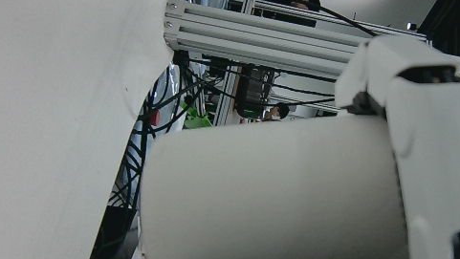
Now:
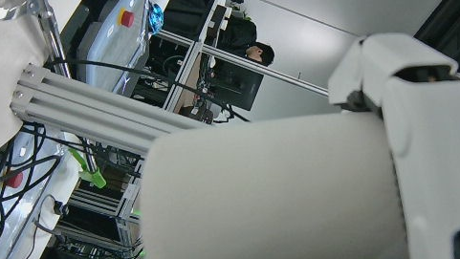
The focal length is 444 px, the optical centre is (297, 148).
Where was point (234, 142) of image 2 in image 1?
moved
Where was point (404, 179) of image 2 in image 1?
moved
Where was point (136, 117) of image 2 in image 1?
[271, 33]
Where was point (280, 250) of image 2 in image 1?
moved
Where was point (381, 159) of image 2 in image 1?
moved
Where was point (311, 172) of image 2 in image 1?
moved
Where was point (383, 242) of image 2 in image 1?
moved
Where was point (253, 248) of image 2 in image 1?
moved
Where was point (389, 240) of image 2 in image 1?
moved
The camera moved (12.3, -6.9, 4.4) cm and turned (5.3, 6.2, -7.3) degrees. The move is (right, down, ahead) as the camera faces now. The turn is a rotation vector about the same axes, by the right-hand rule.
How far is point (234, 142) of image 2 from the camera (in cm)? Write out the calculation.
Same point in image 1: it moved, so can't triangulate
Estimated depth ≈ 11.6 cm
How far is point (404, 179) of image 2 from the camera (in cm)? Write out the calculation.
Same point in image 1: it moved, so can't triangulate
Estimated depth ≈ 9.6 cm
